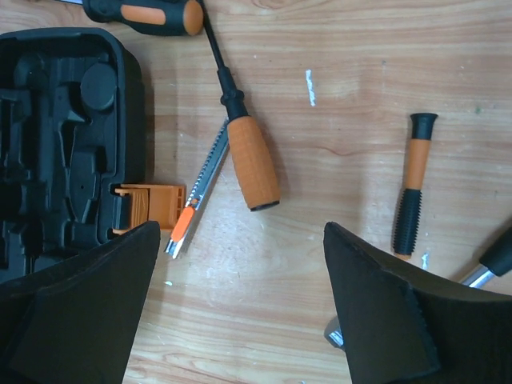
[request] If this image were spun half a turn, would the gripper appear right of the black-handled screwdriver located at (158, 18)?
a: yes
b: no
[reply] b
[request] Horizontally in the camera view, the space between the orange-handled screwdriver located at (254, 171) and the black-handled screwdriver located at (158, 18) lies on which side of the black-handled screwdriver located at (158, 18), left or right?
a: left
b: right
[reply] b
